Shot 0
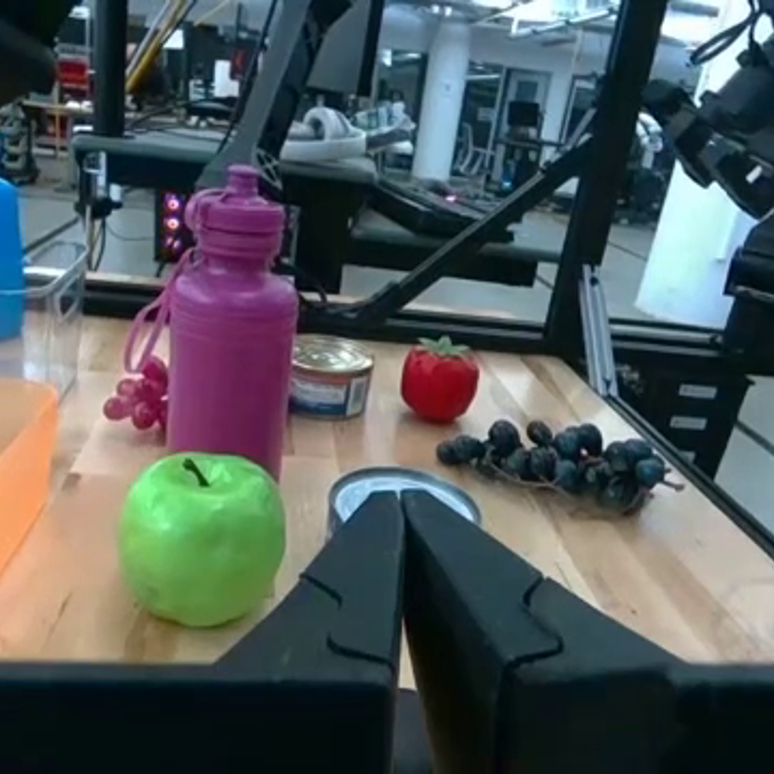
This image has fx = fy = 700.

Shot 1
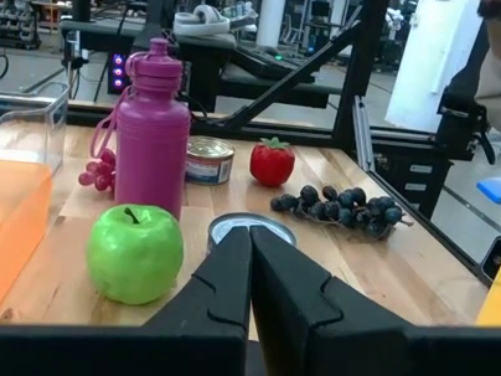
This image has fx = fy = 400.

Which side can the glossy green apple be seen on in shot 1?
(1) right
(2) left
(2)
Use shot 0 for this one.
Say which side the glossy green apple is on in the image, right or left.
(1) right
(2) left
(2)
